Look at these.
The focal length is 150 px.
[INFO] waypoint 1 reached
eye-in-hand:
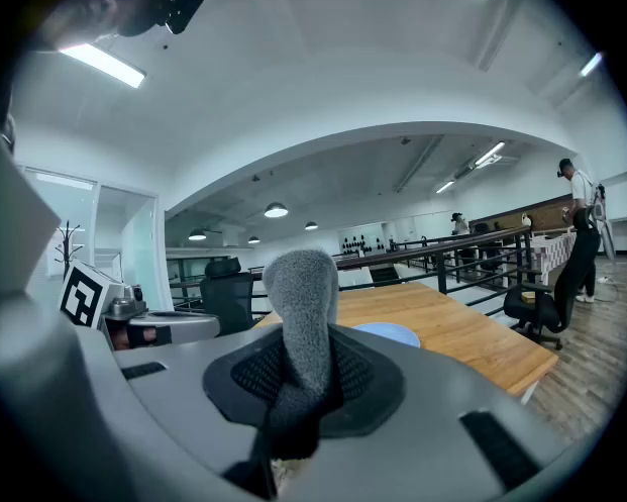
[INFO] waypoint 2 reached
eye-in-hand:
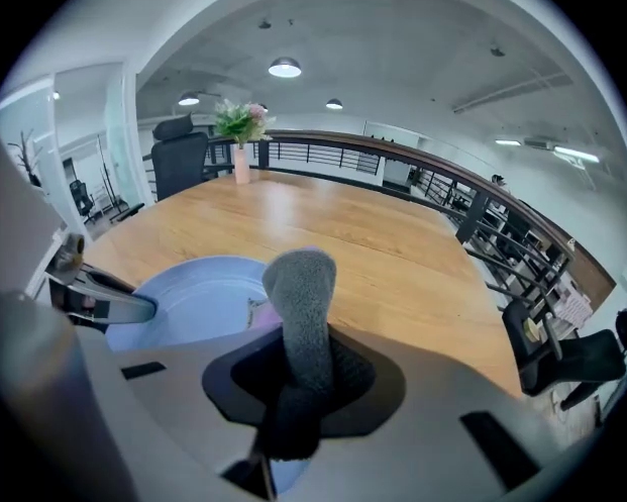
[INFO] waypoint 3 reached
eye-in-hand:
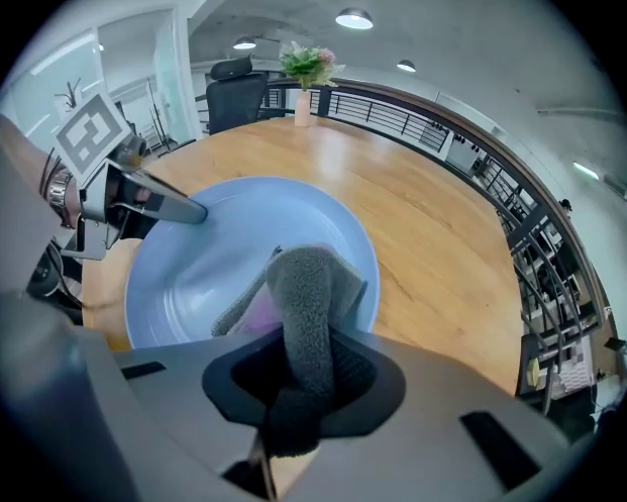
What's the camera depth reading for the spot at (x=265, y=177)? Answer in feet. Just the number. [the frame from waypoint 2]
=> 2.1
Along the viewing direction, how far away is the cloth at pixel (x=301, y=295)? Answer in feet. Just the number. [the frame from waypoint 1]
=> 0.3
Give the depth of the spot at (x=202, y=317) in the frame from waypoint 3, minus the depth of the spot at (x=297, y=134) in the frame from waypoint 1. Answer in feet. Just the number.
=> -4.1
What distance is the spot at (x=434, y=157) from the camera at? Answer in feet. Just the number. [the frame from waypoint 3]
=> 1.8
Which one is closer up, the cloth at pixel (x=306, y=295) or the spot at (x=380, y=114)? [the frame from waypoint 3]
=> cloth at pixel (x=306, y=295)
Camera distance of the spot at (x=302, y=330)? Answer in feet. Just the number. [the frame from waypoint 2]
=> 0.3
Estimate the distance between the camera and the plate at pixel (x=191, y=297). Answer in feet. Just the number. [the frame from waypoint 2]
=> 0.5
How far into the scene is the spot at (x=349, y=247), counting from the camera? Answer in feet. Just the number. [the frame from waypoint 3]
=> 0.5
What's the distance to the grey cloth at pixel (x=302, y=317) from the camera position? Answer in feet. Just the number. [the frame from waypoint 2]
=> 0.3
